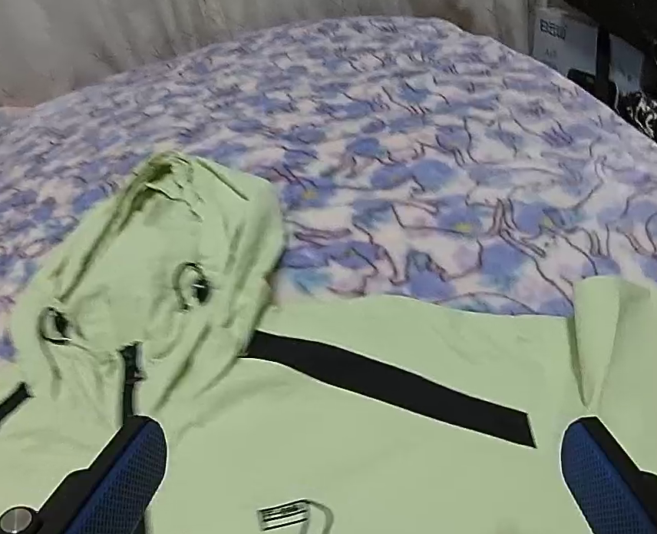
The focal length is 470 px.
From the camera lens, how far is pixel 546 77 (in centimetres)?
64.7

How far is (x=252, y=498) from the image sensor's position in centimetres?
24.9

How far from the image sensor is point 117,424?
0.291m

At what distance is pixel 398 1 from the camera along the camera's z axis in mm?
1108

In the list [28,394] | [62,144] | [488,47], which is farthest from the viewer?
[488,47]

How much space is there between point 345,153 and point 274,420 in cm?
33.2

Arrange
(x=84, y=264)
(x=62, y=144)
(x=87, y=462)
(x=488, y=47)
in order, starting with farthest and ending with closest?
(x=488, y=47) > (x=62, y=144) > (x=84, y=264) > (x=87, y=462)

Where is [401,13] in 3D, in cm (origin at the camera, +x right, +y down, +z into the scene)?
(18.4, -68.3, 113.2)

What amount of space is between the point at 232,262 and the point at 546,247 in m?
0.264

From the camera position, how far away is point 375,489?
24.4 cm

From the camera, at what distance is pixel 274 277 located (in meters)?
0.387

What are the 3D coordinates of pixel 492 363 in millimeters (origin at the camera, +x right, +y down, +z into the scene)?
(109, 64, 298)

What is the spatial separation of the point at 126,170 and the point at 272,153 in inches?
7.50

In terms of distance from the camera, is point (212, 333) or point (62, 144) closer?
point (212, 333)

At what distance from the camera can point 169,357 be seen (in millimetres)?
323

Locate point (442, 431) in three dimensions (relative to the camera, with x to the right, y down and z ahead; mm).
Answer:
(68, 98, 265)

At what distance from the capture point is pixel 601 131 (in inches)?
20.19

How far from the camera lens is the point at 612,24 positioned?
757 millimetres

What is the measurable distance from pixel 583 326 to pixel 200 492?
262 mm

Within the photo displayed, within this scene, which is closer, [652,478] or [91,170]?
[652,478]

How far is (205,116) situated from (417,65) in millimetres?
347

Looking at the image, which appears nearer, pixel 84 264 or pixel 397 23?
pixel 84 264

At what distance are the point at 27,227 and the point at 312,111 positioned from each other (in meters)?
0.400
